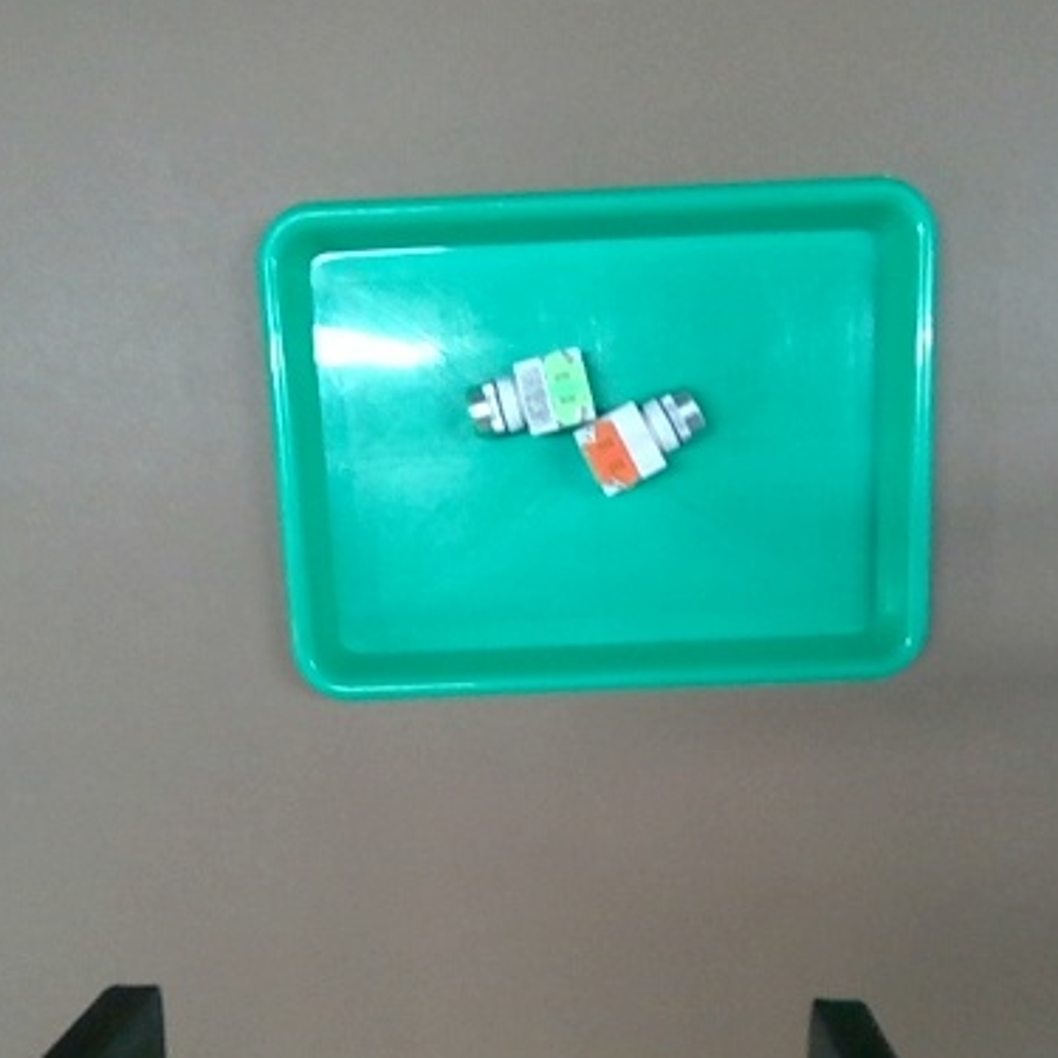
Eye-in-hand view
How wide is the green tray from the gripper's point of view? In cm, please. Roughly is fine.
approximately 34 cm
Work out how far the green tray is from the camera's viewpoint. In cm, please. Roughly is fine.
approximately 59 cm
